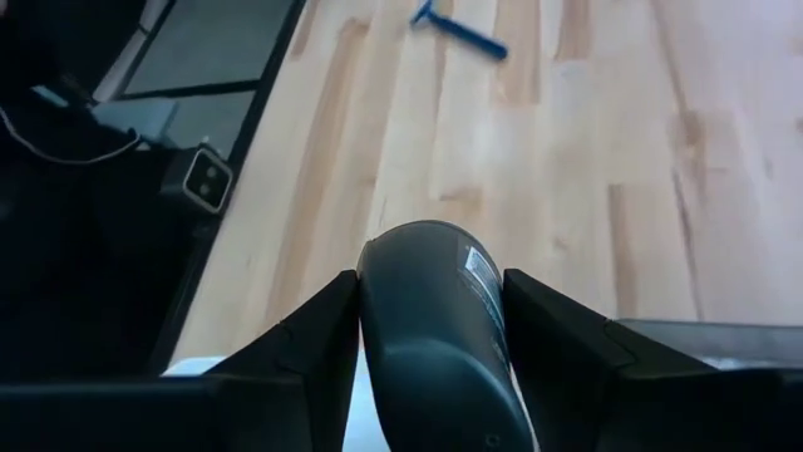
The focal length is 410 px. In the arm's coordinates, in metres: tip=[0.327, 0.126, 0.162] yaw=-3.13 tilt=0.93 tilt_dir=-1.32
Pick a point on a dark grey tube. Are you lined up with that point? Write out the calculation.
Dark grey tube: at (433, 328)
Where the gripper would land if it went straight down: (438, 293)
Offset right in the image ≈ 0.006 m
Offset up in the image ≈ -0.018 m
Image right, in the arm's axes = (cos(yaw), sin(yaw)) = (cos(-3.13), sin(-3.13)) = (-1.000, -0.012)
Image up, in the arm's axes = (-sin(yaw), cos(yaw)) = (0.012, -1.000)
Move = offset right · image right + offset up · image up = 0.006 · (-1.000, -0.012) + (-0.018) · (0.012, -1.000) = (-0.006, 0.018) m
Goal = tip + move = (0.327, 0.126) + (-0.006, 0.018) = (0.321, 0.144) m
Length of the move = √((-0.006)² + 0.018²) = 0.019 m
Lined up (within 0.02 m)? 0.019 < 0.02, so yes
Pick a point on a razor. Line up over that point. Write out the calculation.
Razor: at (458, 32)
Where the gripper would land if it went straight down: (438, 293)
Offset right in the image ≈ 0.001 m
Offset up in the image ≈ 0.325 m
Image right, in the arm's axes = (cos(yaw), sin(yaw)) = (cos(-3.13), sin(-3.13)) = (-1.000, -0.012)
Image up, in the arm's axes = (-sin(yaw), cos(yaw)) = (0.012, -1.000)
Move = offset right · image right + offset up · image up = 0.001 · (-1.000, -0.012) + 0.325 · (0.012, -1.000) = (0.003, -0.325) m
Goal = tip + move = (0.327, 0.126) + (0.003, -0.325) = (0.330, -0.199) m
Length of the move = √(0.003² + (-0.325)²) = 0.325 m
Lined up before moving (within 0.02 m)? 0.325 ≥ 0.02, so no
